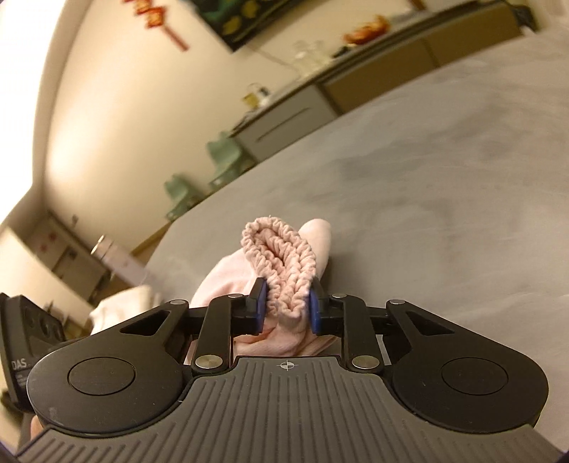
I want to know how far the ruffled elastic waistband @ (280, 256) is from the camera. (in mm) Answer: About 156 mm.
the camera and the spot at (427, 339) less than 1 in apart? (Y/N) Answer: N
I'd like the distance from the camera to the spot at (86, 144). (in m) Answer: It's about 2.303 m away.
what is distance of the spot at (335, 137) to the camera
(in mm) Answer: I'd say 428 mm.
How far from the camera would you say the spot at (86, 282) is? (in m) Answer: 4.040 m.
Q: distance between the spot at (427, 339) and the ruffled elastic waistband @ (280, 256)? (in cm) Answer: Straight line: 10.4 cm.
